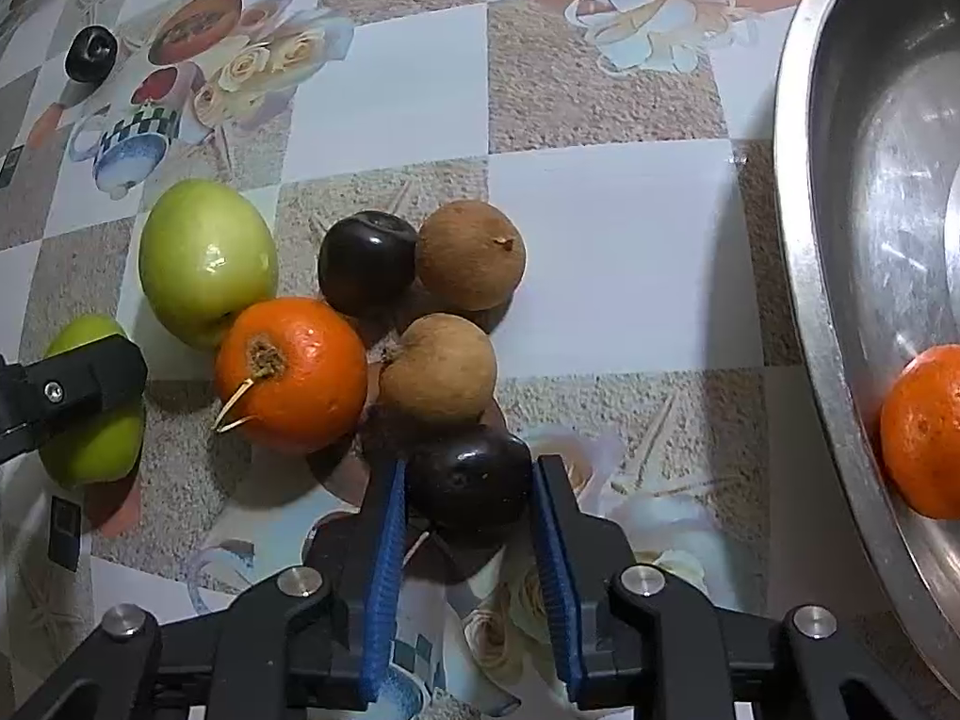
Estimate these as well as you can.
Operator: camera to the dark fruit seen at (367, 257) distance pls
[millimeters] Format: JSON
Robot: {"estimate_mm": 133}
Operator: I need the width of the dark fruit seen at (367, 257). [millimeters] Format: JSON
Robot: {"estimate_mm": 24}
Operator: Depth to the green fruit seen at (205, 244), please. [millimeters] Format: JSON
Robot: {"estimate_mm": 134}
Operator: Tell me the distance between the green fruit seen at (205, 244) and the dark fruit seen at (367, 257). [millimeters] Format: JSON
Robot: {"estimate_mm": 42}
